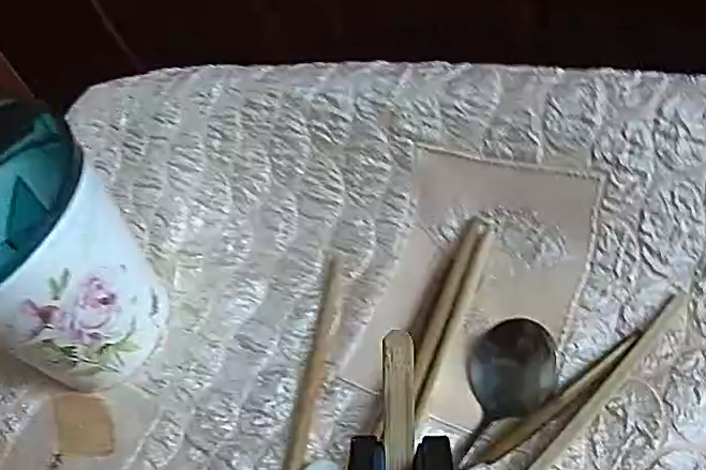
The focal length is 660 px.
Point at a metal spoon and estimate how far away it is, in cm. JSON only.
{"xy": [511, 364], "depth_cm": 26.9}
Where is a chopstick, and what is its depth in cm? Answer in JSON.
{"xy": [326, 326], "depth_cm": 33.2}
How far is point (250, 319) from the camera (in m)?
0.36
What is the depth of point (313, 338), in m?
0.33
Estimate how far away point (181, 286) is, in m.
0.40
